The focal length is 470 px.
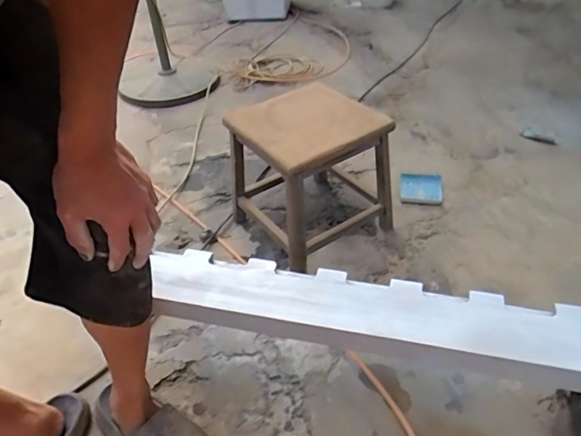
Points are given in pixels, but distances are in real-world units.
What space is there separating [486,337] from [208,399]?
490 millimetres

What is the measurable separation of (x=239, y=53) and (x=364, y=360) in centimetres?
160.4

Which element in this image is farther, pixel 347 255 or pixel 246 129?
pixel 347 255

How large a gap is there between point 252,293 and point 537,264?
0.64m

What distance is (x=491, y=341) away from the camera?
659 millimetres

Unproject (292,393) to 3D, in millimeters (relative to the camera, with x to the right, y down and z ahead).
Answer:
(3, 319, 844)

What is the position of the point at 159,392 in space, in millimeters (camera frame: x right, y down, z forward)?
(-242, 322, 859)

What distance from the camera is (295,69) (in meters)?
1.90

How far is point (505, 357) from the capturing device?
2.094 ft

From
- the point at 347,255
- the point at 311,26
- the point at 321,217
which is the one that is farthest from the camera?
the point at 311,26

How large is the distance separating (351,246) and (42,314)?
0.71 m

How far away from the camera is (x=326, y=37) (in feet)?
7.11

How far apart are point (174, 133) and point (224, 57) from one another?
0.56m

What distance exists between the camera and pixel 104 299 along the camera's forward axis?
0.57 m

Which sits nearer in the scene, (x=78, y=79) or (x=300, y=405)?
(x=78, y=79)

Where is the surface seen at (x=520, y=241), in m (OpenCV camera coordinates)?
(0.527, 0.055, 1.067)

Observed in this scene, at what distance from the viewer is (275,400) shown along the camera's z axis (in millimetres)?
840

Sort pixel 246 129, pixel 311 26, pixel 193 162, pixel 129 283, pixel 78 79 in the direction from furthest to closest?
1. pixel 311 26
2. pixel 193 162
3. pixel 246 129
4. pixel 129 283
5. pixel 78 79

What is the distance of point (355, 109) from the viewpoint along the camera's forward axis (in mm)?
1045

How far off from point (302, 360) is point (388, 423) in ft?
0.64

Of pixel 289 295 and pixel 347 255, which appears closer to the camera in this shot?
pixel 289 295

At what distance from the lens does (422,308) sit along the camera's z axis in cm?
72.4

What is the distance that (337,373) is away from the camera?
868 mm
